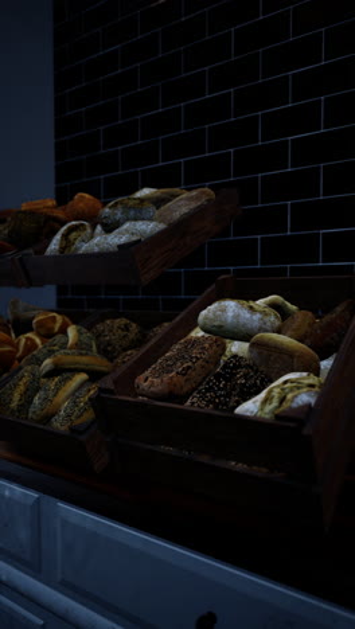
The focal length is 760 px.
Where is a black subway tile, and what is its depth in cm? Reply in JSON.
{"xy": [289, 249], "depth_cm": 197.7}
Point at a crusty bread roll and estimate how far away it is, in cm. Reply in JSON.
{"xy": [180, 367], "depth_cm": 142.7}
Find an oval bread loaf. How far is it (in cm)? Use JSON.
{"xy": [238, 319], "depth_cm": 153.0}
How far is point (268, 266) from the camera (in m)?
2.024
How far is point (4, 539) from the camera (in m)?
1.631
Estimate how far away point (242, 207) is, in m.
2.068
